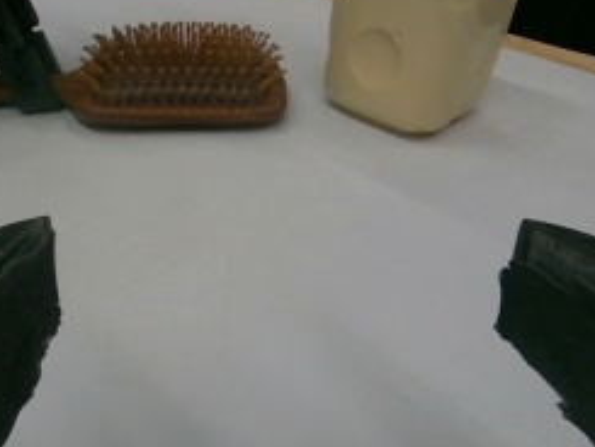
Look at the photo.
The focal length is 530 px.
- closer one? the spot at column 484, row 436 / the spot at column 3, row 30
- the spot at column 484, row 436
- Quick one: depth of the spot at column 525, row 166?
- roughly 12.0 inches
- From this vantage point, how far off is the spot at column 205, row 112?
- roughly 11.4 inches
- How far does the spot at column 139, row 219 lie from the point of view of this shot?
- roughly 9.3 inches
- Let me check the distance from the spot at column 3, row 30 to the spot at column 520, row 368.
- roughly 11.7 inches
